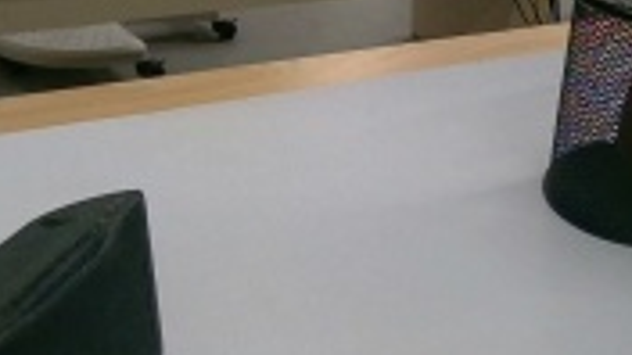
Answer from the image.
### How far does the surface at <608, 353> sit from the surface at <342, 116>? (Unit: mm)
approximately 207 mm

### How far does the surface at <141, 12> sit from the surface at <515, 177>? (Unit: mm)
approximately 1227 mm

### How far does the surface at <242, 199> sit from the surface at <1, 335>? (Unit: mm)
approximately 280 mm

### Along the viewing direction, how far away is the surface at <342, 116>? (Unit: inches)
approximately 16.5 in

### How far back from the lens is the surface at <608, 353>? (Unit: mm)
approximately 253 mm

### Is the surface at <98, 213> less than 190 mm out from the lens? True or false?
true

